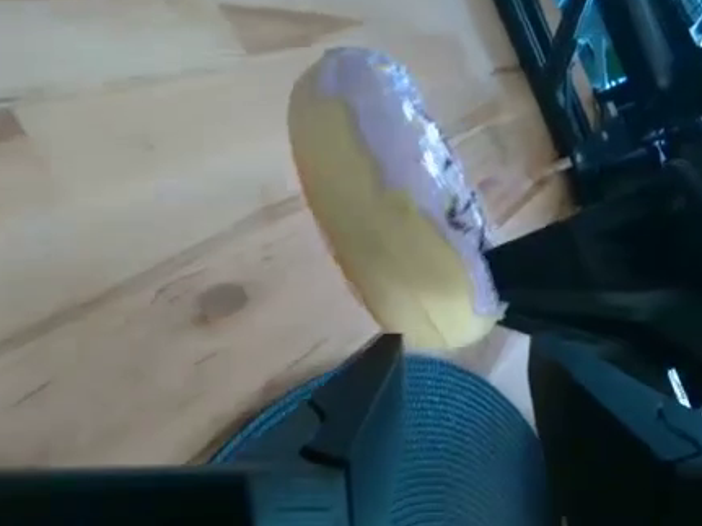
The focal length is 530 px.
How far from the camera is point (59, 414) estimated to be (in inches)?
8.76

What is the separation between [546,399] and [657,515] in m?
0.03

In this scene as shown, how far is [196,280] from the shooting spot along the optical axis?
0.886 ft

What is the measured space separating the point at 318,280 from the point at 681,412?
260 mm

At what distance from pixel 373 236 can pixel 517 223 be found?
0.37m

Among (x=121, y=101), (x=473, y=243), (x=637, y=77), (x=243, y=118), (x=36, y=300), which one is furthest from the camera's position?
(x=637, y=77)

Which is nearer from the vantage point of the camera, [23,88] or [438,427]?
[23,88]

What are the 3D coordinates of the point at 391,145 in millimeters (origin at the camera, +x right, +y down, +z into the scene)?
(11, -29, 131)

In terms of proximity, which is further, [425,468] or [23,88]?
[425,468]

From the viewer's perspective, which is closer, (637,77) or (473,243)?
(473,243)

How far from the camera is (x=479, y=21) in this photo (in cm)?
51.9

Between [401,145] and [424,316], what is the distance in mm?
45

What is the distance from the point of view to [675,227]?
0.16 metres

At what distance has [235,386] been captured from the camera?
0.27 meters

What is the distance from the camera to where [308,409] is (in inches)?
2.89

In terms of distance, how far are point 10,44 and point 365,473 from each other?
256 millimetres

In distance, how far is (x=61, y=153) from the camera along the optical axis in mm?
246

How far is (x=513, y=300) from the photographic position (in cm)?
15.2

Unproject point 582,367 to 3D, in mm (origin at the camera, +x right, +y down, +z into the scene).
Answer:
(38, 17, 82)

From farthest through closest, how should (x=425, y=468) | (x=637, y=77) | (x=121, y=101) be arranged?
(x=637, y=77) → (x=425, y=468) → (x=121, y=101)

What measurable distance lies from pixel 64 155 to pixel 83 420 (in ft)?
0.37

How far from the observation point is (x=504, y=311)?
0.15 meters

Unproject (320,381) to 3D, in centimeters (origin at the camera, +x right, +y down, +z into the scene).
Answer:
(-1.6, 6.6, 30.0)
